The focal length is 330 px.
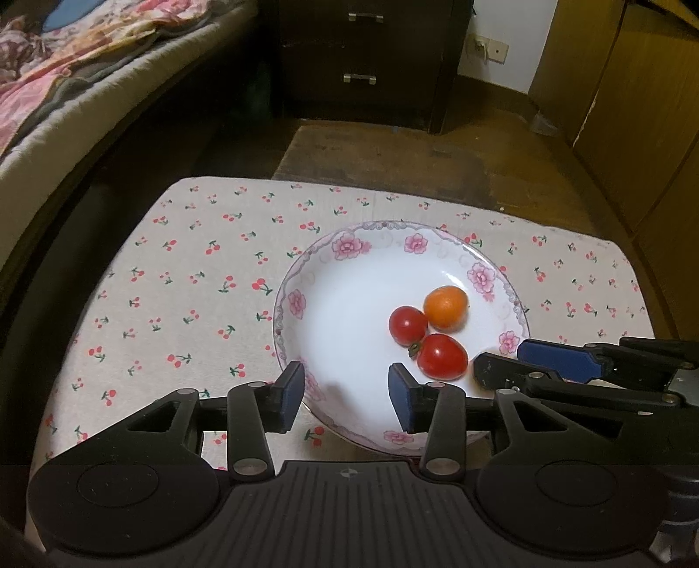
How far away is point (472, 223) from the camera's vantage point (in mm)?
312

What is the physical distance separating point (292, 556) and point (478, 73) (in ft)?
4.892

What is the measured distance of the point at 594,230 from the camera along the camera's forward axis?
30.17 inches

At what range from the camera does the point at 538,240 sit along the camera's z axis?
0.308m

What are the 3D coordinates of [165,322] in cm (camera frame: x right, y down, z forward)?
(-14.8, 2.2, 23.6)

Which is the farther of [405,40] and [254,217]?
[405,40]

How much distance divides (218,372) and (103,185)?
254mm

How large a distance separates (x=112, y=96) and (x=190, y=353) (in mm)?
306

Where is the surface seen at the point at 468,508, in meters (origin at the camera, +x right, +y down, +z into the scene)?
(0.022, 0.039, 0.047)

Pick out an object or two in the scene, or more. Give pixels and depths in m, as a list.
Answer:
- dark drawer cabinet [362, 57]: 0.738 m
- small orange fruit [446, 306]: 0.224 m
- white floral plate [344, 279]: 0.261 m

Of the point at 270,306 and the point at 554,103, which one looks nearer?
the point at 270,306

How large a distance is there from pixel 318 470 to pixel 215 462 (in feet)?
0.544

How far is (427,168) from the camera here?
0.395 meters

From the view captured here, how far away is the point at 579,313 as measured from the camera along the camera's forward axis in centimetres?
27.0

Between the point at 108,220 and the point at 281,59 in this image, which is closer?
the point at 108,220

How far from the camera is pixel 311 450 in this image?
0.196 metres

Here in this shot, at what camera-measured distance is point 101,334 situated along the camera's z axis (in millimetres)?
219

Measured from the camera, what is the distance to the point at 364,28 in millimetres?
661
